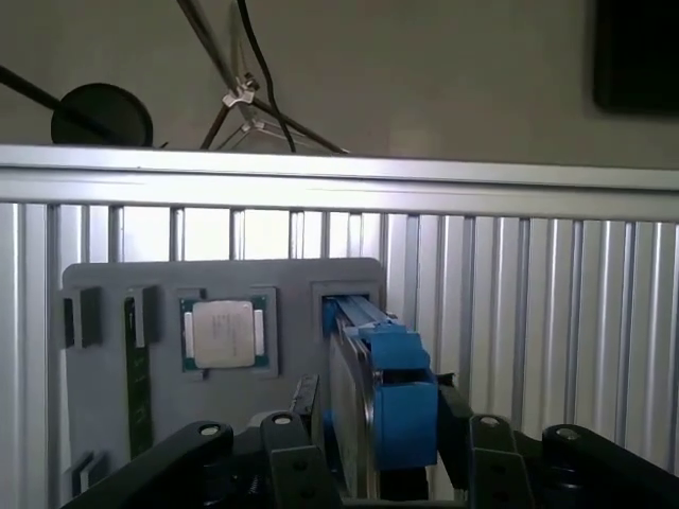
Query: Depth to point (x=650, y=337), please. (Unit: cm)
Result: Depth: 31.1 centimeters.
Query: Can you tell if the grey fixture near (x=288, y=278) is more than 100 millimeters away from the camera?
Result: Yes
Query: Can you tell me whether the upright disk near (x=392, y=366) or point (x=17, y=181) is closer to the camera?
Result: That's the upright disk near (x=392, y=366).
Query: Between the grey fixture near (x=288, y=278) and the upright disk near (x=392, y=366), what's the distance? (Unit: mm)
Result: It's about 153 millimeters.
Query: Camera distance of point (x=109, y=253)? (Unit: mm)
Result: It's roughly 277 millimeters from the lens.
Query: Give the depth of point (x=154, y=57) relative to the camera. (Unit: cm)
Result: Roughly 108.8 centimeters.
